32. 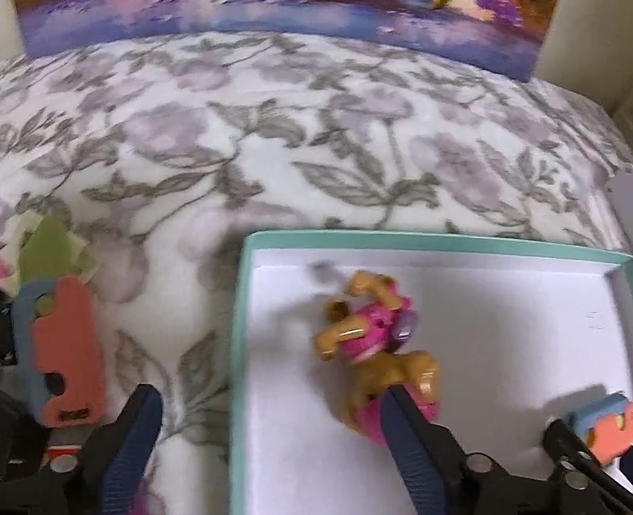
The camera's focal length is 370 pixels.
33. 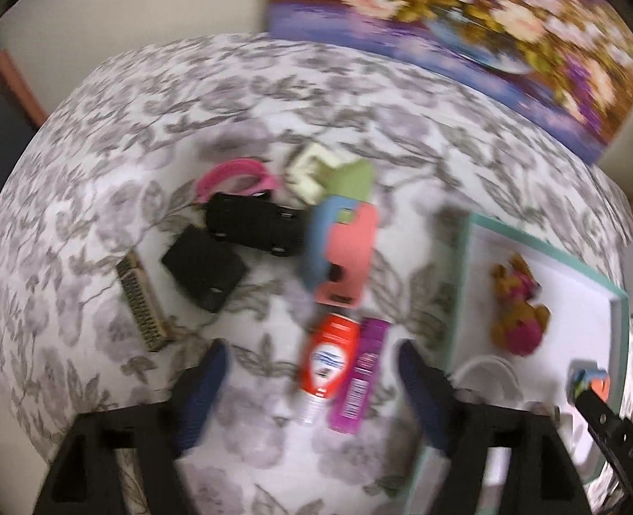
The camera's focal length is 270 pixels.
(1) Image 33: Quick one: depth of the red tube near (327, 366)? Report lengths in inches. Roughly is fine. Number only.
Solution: 6
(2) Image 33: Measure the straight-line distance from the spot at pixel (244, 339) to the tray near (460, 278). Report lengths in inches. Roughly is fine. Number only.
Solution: 6
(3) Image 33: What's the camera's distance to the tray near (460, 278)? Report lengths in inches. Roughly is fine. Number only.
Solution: 7
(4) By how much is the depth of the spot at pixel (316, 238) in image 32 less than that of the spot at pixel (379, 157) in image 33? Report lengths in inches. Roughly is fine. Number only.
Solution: 2
